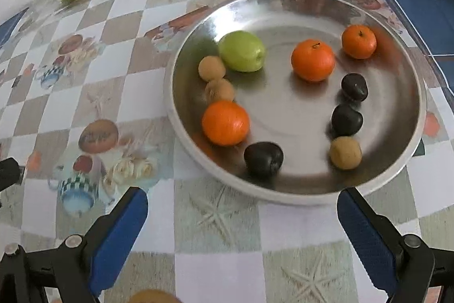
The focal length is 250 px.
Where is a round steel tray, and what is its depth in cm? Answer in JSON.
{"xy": [393, 166], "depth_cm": 14.7}
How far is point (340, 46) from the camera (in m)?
0.244
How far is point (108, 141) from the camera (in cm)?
21.8
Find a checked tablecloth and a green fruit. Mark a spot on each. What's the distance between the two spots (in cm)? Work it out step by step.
Checked tablecloth: at (218, 262), depth ≈ 16.0 cm
Green fruit: at (242, 50), depth ≈ 21.2 cm
Gap across the image ≈ 16.7 cm
Depth gap = 21.2 − 16.0 = 5.2 cm
Total distance = √(gap across the image² + depth gap²) = √(16.7² + 5.2²) = 17.5 cm
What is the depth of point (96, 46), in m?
0.292
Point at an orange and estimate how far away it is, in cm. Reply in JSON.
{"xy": [225, 122], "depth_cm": 18.2}
